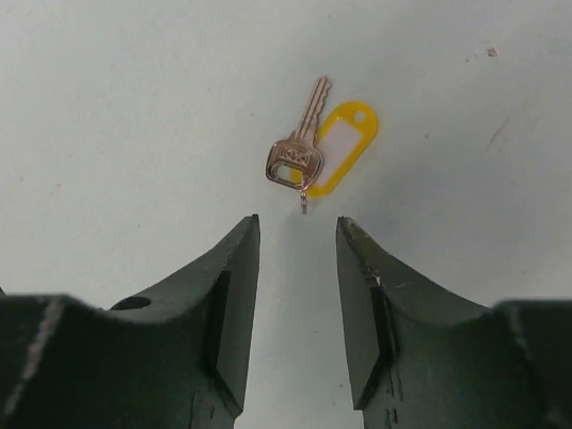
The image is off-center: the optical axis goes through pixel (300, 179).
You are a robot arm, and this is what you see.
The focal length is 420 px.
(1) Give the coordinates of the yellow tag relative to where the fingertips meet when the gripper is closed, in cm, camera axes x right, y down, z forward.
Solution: 2.3, -3.9, 3.7
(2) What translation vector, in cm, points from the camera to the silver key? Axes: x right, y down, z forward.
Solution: -0.3, -1.2, 18.6
